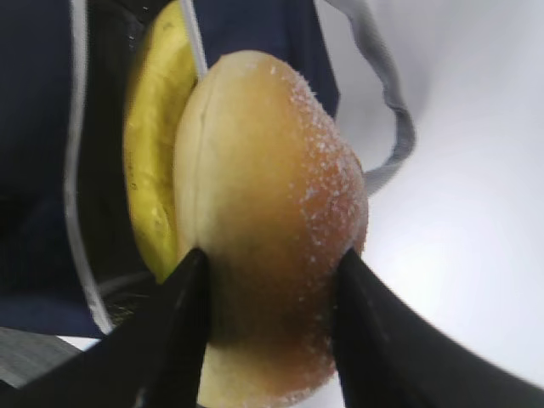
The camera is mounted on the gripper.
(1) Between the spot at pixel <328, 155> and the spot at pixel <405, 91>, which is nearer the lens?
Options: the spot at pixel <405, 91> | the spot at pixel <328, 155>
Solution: the spot at pixel <328, 155>
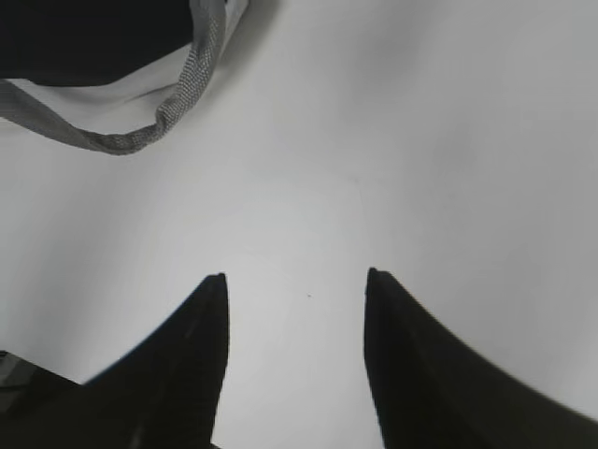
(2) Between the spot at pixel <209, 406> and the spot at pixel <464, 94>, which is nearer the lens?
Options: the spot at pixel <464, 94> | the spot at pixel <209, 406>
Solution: the spot at pixel <209, 406>
